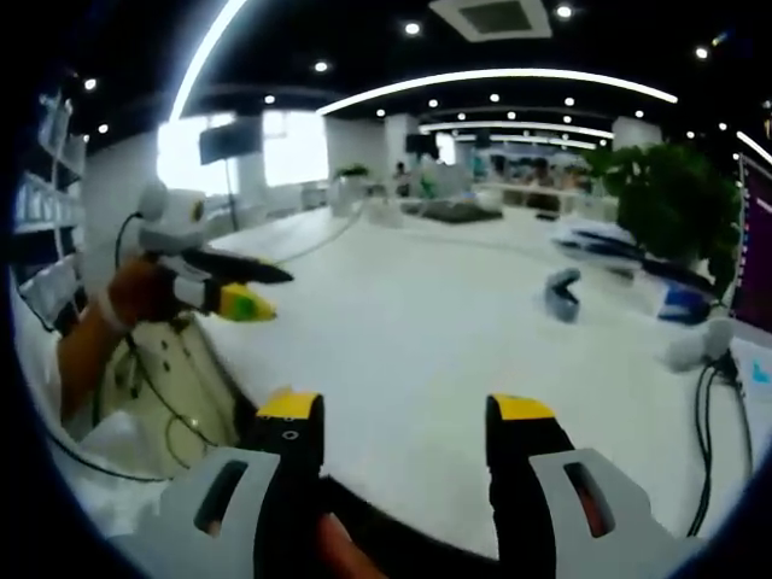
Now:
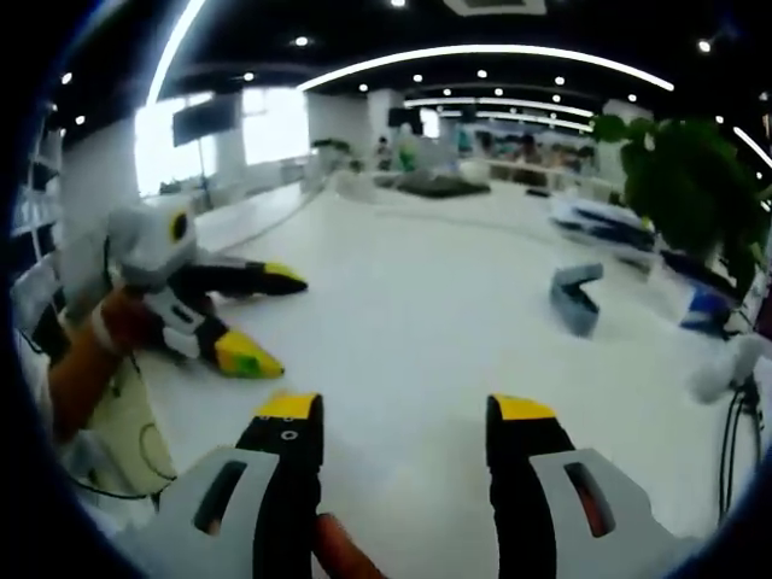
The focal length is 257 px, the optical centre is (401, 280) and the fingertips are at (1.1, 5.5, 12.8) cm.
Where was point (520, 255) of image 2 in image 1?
[524, 269]
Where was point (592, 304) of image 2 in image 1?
[575, 300]
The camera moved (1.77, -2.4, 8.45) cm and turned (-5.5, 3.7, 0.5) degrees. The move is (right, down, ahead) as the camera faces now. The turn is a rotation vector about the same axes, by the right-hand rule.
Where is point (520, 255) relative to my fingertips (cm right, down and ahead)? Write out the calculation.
In image 1: (524, 269)
Lens distortion: too large to triangulate
Depth by eye ≈ 31.7 cm
Right of the camera ≈ 16.0 cm
Down from the camera ≈ -3.4 cm
From the fingertips = (right, down, depth) - fingertips = (16.0, -3.4, 31.7) - (1.1, 5.5, 12.8) = (14.9, -8.9, 18.9) cm
If I closed now, would that point be between the fingertips? no
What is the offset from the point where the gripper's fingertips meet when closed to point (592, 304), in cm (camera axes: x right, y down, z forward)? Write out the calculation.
In image 1: (575, 300)
Lens distortion: too large to triangulate
Depth by eye ≈ 17.6 cm
Right of the camera ≈ 16.6 cm
Down from the camera ≈ 2.1 cm
From the fingertips = (right, down, depth) - fingertips = (16.6, 2.1, 17.6) - (1.1, 5.5, 12.8) = (15.5, -3.4, 4.8) cm
If I closed now, would that point be between the fingertips? no
